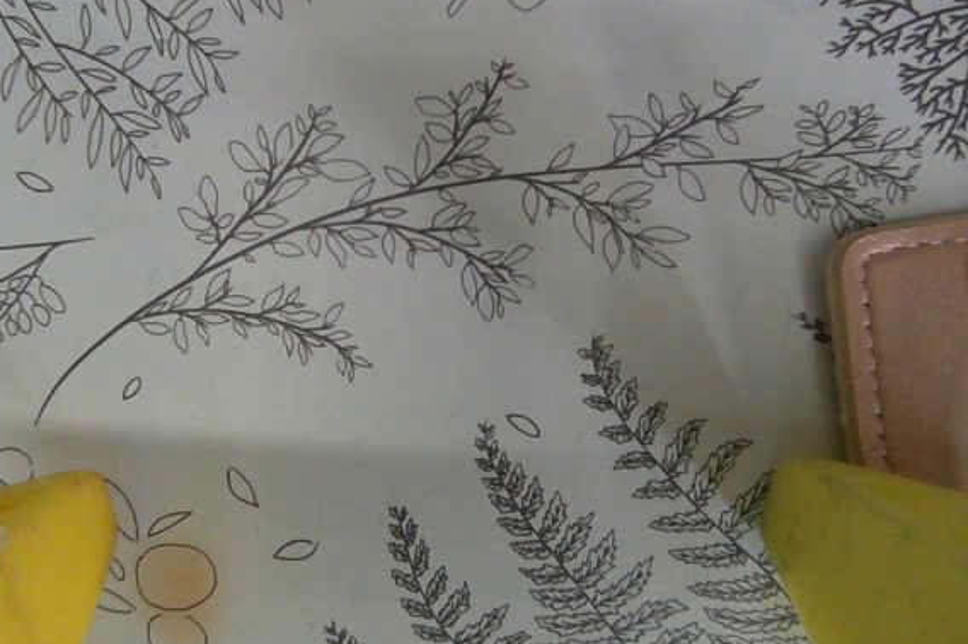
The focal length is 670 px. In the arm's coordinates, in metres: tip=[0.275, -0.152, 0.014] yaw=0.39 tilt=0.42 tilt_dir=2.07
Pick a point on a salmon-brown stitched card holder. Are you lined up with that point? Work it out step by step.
Salmon-brown stitched card holder: at (897, 280)
Spot straight below the gripper: (442, 490)
Offset right in the image: about 0.061 m
Offset up in the image: about 0.030 m
Image right, in the arm's axes = (cos(yaw), sin(yaw)) = (cos(0.39), sin(0.39)) = (0.925, 0.380)
Image up, in the arm's axes = (-sin(yaw), cos(yaw)) = (-0.380, 0.925)
Move = offset right * image right + offset up * image up = 0.061 * (0.925, 0.380) + 0.030 * (-0.380, 0.925) = (0.045, 0.051) m
Target = tip + move = (0.275, -0.152) + (0.045, 0.051) = (0.320, -0.101) m
Distance to move = sqrt(0.045^2 + 0.051^2) = 0.068 m
Lined up (within 0.02 m)? 0.068 >= 0.02, so no
